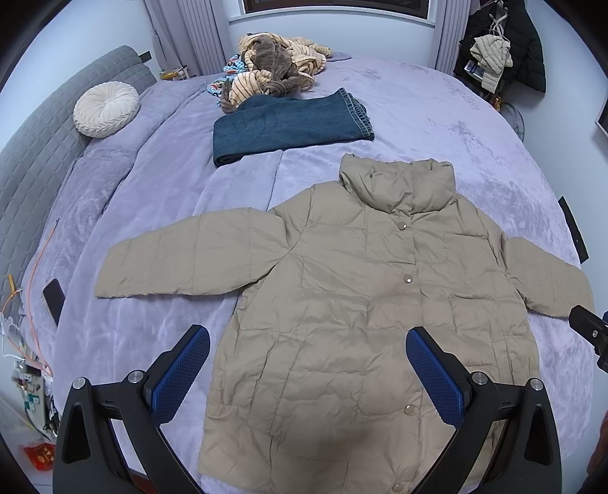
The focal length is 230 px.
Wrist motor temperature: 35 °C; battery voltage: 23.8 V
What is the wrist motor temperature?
The wrist motor temperature is 35 °C.
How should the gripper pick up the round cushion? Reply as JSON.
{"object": "round cushion", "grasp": "pinch the padded edge", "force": "gentle", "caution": "avoid snagging the fabric"}
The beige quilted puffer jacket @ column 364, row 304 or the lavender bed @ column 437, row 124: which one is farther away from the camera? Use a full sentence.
Of the beige quilted puffer jacket @ column 364, row 304 and the lavender bed @ column 437, row 124, the camera is farther from the lavender bed.
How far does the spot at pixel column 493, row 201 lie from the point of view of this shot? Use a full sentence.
Relative to the camera, the spot at pixel column 493, row 201 sits at a depth of 16.2 inches.
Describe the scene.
A beige puffer jacket is spread out on a bed with a lavender cover, with folded dark blue denim and a pile of striped and brown fabric behind it. A round pale cushion rests by the grey padded headboard, and a dark jacket hangs in the far right corner. Black gripper fingers with blue pads show at the bottom of the view.
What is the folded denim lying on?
The bed.
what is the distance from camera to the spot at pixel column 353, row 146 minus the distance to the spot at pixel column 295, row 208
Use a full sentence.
The depth of the spot at pixel column 353, row 146 exceeds that of the spot at pixel column 295, row 208 by 4.5 inches.
